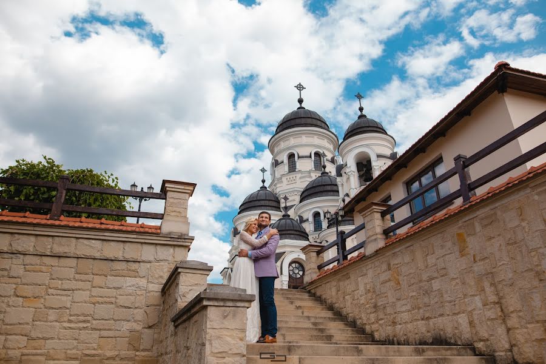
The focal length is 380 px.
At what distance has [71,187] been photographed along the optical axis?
25.7ft

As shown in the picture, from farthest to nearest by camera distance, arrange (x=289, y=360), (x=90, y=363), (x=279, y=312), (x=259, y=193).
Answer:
(x=259, y=193)
(x=279, y=312)
(x=90, y=363)
(x=289, y=360)

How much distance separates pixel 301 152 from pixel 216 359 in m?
38.9

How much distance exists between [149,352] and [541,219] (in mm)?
6643

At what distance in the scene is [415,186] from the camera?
40.2 feet

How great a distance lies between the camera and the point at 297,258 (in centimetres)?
2812

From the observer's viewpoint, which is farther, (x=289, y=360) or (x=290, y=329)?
(x=290, y=329)

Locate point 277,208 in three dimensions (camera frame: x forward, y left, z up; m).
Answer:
(39.16, -0.46, -2.75)

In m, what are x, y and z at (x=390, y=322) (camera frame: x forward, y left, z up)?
(7.89, -2.41, -2.88)

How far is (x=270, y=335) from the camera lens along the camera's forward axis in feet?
17.4

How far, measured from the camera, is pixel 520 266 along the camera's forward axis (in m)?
5.37

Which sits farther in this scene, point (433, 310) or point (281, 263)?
point (281, 263)

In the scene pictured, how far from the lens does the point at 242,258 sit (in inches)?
218

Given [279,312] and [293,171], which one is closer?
[279,312]

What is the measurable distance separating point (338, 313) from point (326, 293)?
2.93ft

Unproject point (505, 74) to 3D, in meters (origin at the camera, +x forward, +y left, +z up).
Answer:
(8.47, -5.11, 2.36)

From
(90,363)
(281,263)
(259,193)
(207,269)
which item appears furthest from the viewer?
(259,193)

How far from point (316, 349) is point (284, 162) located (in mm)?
37431

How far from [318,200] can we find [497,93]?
27081 millimetres

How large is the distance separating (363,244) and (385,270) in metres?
1.47

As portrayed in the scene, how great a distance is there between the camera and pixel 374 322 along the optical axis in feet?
27.7

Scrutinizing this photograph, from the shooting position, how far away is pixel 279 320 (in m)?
8.15

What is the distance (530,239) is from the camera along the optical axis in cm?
529
